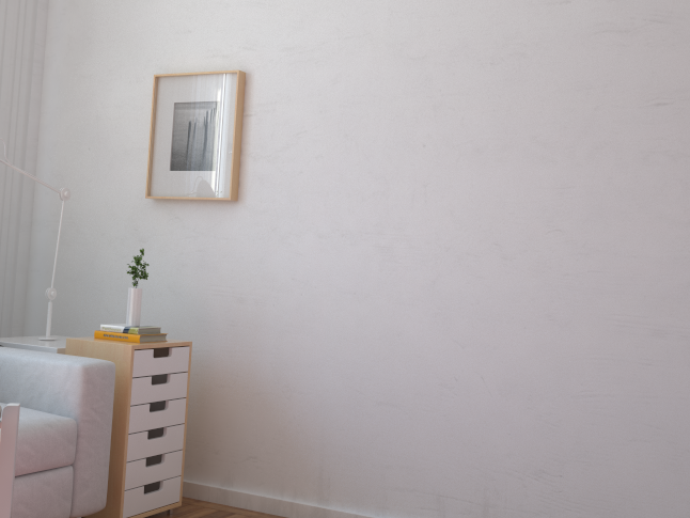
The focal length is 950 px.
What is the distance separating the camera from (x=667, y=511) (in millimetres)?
3018

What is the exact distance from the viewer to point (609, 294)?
3.12 meters

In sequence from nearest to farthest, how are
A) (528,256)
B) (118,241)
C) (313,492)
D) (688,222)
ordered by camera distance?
(688,222)
(528,256)
(313,492)
(118,241)

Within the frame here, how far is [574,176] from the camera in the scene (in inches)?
125

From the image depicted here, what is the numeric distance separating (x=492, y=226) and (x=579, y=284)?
0.36 m

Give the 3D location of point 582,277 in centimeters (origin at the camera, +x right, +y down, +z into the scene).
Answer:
(79, 6, 316)

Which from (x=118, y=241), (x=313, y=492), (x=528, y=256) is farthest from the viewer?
(x=118, y=241)

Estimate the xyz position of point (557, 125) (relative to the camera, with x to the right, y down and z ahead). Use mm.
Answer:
(724, -456, 3218)

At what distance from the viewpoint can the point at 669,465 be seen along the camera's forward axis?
119 inches

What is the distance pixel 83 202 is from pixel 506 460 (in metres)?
2.15

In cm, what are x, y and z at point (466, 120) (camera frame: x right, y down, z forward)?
(43, -50, 337)

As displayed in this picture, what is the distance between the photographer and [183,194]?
3.87m

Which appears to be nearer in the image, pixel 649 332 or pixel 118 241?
pixel 649 332

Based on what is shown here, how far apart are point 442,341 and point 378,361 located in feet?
0.87

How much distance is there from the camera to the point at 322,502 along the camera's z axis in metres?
3.58

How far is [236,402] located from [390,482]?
712 mm

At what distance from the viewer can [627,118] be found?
3111 millimetres

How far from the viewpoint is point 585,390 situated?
10.3 ft

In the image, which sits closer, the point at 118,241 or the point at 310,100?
the point at 310,100

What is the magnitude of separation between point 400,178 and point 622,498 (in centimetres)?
133

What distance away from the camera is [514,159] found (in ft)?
10.8

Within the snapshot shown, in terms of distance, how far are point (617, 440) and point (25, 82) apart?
2.85 meters

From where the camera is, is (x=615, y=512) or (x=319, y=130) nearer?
(x=615, y=512)
